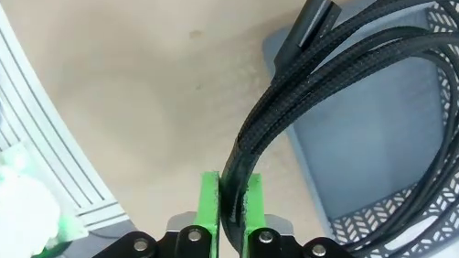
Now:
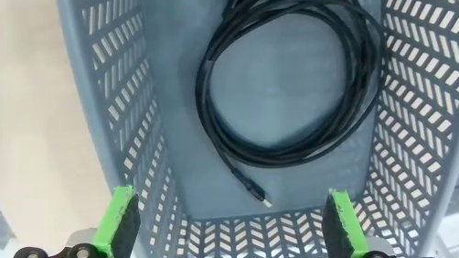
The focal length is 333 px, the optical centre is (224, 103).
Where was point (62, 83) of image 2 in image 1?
[221, 152]
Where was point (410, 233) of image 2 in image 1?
out of view
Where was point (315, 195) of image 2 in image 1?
[412, 174]
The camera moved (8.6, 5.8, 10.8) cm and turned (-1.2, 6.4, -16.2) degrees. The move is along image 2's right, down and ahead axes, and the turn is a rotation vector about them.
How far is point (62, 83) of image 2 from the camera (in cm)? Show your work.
Same point in image 1: (221, 152)
Lens distortion: too large to triangulate
Depth by eye ≈ 27.9 cm
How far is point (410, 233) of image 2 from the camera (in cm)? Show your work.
Same point in image 1: out of view, so can't triangulate
Depth by eye ≈ 24.1 cm
